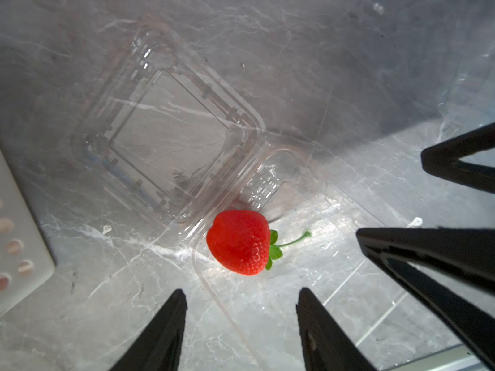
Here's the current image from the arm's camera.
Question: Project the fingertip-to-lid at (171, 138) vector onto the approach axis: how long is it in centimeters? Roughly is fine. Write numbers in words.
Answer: nine centimetres

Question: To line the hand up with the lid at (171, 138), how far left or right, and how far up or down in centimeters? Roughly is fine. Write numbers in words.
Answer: five centimetres left, five centimetres up

